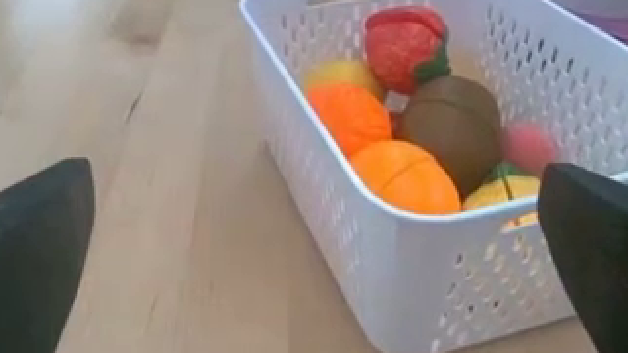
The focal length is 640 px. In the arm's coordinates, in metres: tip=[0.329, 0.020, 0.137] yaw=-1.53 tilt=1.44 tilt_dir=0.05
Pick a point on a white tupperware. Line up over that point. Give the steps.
White tupperware: pixel (454, 261)
Where the gripper would land: below the image
Gap right in the image ≈ 0.053 m
Gap up in the image ≈ 0.074 m
Image right, in the arm's axes = (cos(yaw), sin(yaw)) = (cos(-1.53), sin(-1.53)) = (0.041, -0.999)
Image up, in the arm's axes = (-sin(yaw), cos(yaw)) = (0.999, 0.041)
Move = gap right * image right + gap up * image up = 0.053 * (0.041, -0.999) + 0.074 * (0.999, 0.041) = (0.076, -0.050) m
Target = tip + move = (0.329, 0.020) + (0.076, -0.050) = (0.405, -0.030) m
Length of the move = sqrt(0.076^2 + (-0.050)^2) = 0.091 m
Lined up already (within 0.02 m)? 0.091 >= 0.02, so no
